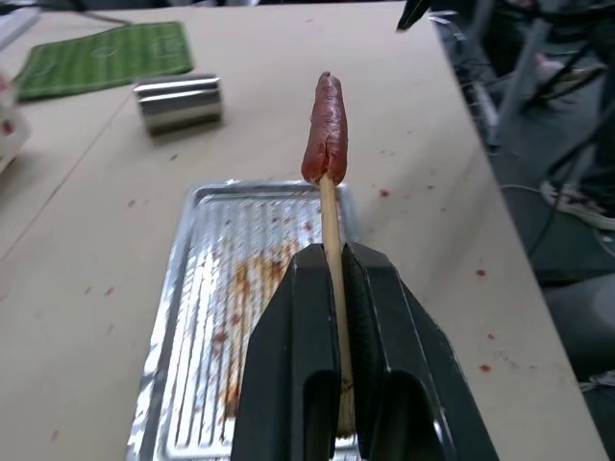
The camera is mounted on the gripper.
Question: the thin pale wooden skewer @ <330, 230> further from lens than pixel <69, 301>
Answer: Nope

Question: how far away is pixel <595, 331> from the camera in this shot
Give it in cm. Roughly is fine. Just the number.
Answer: 37

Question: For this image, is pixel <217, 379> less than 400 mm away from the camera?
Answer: Yep

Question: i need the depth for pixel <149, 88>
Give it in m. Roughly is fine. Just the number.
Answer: 0.37

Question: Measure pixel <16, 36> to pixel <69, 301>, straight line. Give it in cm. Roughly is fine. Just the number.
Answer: 62

